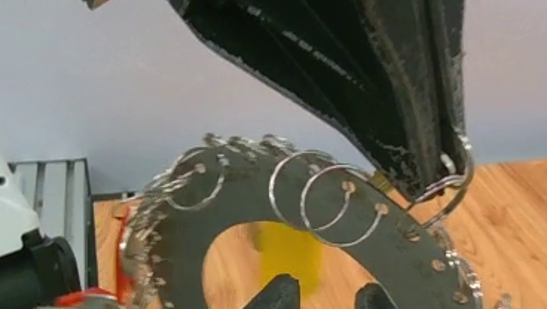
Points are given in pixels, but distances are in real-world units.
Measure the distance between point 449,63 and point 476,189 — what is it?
0.647 meters

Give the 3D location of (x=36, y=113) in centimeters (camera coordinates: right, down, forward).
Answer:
(-24.7, -4.1, 71.5)

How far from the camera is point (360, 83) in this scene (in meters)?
0.150

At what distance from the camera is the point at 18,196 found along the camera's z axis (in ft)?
1.311

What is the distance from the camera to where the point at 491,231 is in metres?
0.683

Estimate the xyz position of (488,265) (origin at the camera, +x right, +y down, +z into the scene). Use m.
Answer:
(0.224, 0.115, 0.637)

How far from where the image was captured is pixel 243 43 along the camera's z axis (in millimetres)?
164

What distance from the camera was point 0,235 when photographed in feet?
1.295

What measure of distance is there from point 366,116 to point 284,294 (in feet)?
0.171

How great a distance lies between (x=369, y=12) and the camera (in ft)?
0.399

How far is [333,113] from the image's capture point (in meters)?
0.167

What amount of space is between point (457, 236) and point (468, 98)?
223 mm

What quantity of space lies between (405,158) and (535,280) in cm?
53.4

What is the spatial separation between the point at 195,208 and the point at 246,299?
45.0 centimetres

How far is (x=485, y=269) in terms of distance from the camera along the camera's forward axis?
0.631m

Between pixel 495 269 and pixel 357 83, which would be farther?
pixel 495 269

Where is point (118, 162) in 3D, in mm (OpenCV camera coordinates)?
(-176, 11, 767)

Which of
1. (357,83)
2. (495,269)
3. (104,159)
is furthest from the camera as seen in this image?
(104,159)

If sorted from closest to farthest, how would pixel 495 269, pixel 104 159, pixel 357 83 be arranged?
1. pixel 357 83
2. pixel 495 269
3. pixel 104 159

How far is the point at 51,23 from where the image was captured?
0.667 m

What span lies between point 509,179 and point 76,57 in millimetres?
518

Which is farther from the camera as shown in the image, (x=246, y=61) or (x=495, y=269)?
(x=495, y=269)
